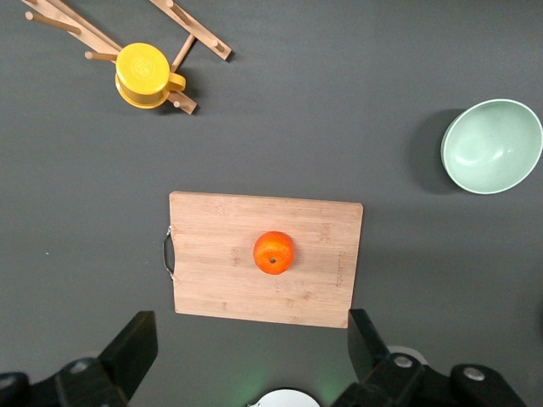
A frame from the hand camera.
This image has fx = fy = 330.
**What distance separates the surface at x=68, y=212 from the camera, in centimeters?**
60.5 cm.

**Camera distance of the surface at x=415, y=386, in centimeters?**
9.4 cm.

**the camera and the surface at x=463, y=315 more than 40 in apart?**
No.

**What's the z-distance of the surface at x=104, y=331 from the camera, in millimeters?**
669 mm.

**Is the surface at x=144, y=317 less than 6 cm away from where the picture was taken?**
No.

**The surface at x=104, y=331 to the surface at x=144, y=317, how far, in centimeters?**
63.9 cm.

